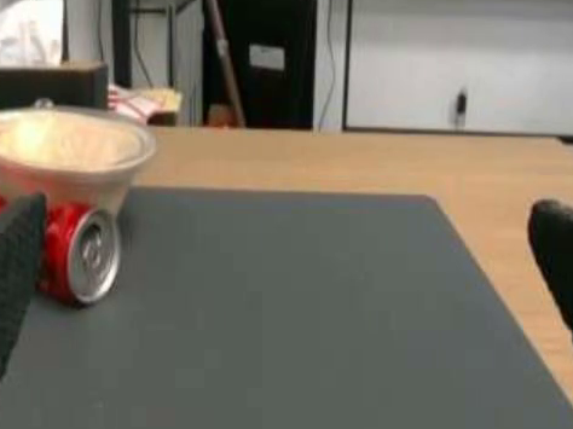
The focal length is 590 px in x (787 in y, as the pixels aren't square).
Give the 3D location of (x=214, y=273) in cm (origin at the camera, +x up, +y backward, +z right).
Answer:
(-3.5, -46.2, -5.7)

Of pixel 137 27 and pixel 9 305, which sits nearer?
pixel 9 305

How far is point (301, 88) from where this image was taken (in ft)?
9.318

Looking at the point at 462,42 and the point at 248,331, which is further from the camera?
the point at 462,42

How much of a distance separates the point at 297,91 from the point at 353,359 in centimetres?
252.0

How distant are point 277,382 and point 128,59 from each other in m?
1.232

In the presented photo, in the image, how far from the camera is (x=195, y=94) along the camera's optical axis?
2729 millimetres

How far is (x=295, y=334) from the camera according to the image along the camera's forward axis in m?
0.395

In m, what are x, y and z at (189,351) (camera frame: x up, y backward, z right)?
(-0.065, -0.374, -0.062)

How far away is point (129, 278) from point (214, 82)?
2.484 metres

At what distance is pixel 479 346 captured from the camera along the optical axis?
390 millimetres

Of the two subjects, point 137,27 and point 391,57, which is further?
point 391,57

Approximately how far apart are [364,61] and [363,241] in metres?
2.534

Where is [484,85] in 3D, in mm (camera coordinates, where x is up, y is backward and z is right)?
(488, -3019, 982)

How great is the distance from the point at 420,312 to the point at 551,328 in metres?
0.085

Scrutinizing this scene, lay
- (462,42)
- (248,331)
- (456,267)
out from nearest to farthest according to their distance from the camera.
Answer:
(248,331) → (456,267) → (462,42)

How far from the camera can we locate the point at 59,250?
395 mm

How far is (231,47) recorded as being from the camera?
9.261 ft

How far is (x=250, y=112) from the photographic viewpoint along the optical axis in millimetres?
2901

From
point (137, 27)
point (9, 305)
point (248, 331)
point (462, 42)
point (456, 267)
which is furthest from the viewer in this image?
point (462, 42)

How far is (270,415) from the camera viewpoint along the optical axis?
32.6 centimetres

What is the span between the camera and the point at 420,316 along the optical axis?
41.9 centimetres

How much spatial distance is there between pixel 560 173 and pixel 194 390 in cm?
53.1
